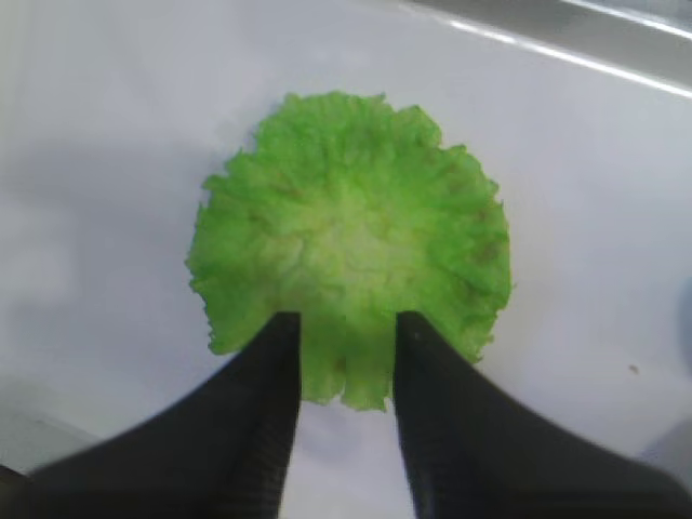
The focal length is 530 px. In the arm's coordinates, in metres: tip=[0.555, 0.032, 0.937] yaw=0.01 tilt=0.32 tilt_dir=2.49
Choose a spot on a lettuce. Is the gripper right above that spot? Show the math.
Lettuce: at (347, 224)
Where the gripper would land: (398, 275)
Error right in the picture ~ -0.020 m
Error up in the picture ~ 0.018 m
Picture right, in the arm's axes = (cos(yaw), sin(yaw)) = (cos(0.01), sin(0.01)) = (1.000, 0.010)
Picture up, in the arm's axes = (-sin(yaw), cos(yaw)) = (-0.010, 1.000)
Move = error right * picture right + error up * picture up = -0.020 * (1.000, 0.010) + 0.018 * (-0.010, 1.000) = (-0.020, 0.018) m
Goal = tip + move = (0.555, 0.032) + (-0.020, 0.018) = (0.535, 0.050) m
Distance to move = sqrt((-0.020)**2 + 0.018**2) = 0.027 m
Lined up (within 0.02 m)? 0.027 >= 0.02, so no
